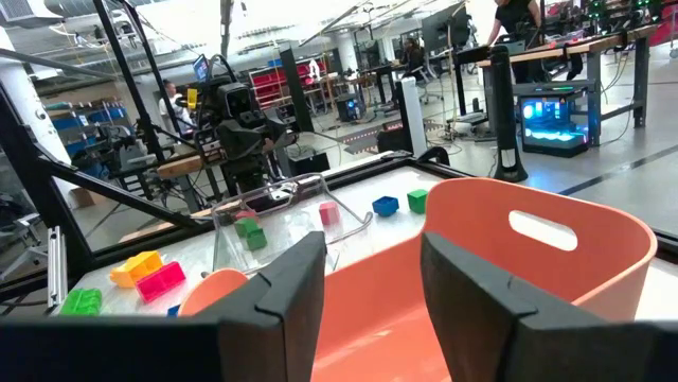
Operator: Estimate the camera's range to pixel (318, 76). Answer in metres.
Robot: Pixel (318, 76) sits about 4.573 m away.
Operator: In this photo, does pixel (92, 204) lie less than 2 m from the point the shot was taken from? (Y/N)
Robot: N
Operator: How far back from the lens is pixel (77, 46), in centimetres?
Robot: It's 398.7 cm away.
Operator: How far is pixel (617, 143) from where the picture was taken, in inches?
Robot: Approximately 110.7 in.
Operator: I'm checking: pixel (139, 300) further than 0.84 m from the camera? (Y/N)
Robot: N
